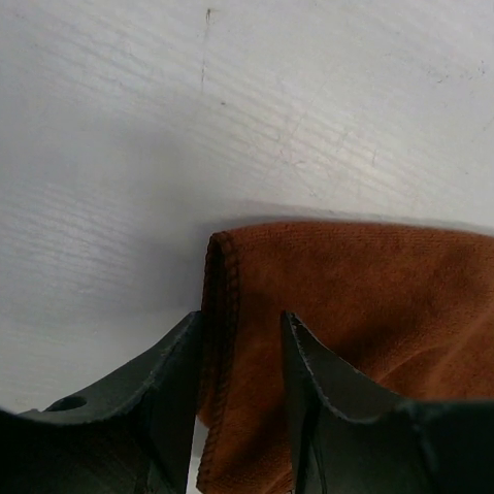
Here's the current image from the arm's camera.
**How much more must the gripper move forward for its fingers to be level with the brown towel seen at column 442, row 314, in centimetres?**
1.5 cm

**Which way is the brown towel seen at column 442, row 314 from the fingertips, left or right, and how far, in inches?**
right: 3.4 in

